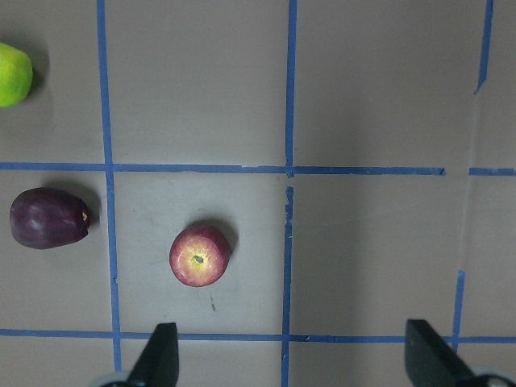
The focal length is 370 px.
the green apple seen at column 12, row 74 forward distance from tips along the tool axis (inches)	11.1
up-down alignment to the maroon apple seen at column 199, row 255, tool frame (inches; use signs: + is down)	1.9
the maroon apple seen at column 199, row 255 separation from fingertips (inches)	12.0
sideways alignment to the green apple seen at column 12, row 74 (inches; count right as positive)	-11.7
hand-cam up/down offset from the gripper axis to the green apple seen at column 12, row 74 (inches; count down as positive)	-6.4
